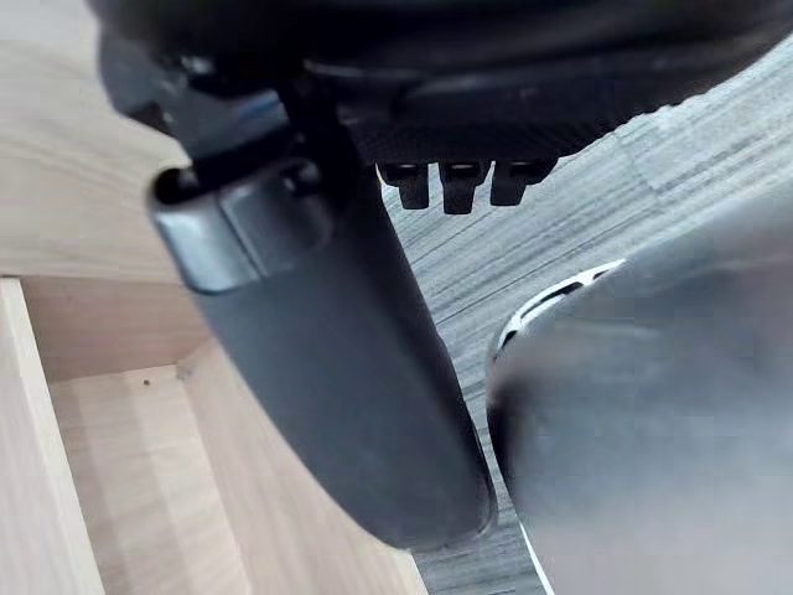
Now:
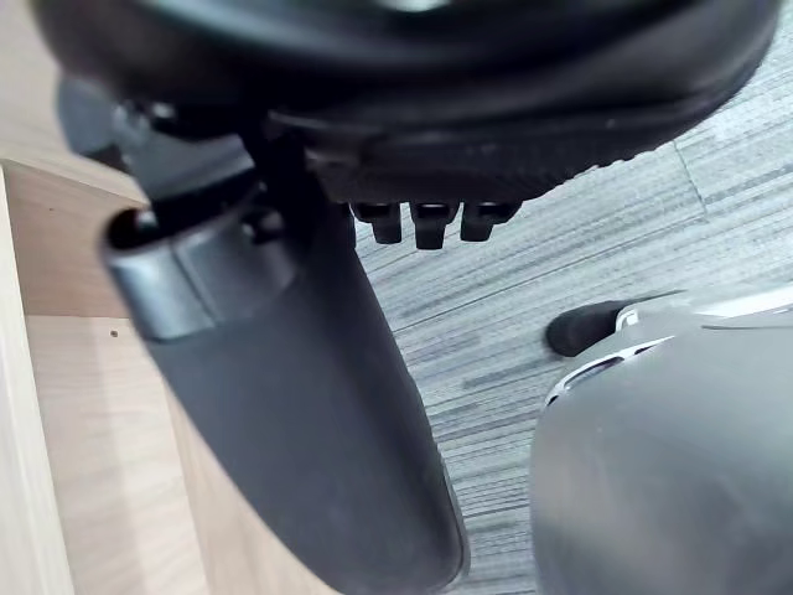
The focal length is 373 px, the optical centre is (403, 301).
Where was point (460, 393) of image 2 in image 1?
hidden
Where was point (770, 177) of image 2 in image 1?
[718, 159]
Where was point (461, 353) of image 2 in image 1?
hidden
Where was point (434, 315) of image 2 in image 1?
hidden
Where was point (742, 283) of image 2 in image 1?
hidden
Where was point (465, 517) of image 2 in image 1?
hidden
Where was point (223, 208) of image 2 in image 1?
on the gripper
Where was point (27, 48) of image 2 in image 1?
[13, 189]
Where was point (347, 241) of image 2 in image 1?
on the gripper
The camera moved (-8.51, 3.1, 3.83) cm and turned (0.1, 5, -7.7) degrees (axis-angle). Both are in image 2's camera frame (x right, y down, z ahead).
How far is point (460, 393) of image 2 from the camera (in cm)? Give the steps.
Match in image 1: hidden, so can't triangulate
Depth by eye ~ 59.1 cm
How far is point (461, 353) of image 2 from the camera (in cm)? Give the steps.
Match in image 1: hidden, so can't triangulate
Depth by eye ~ 59.3 cm
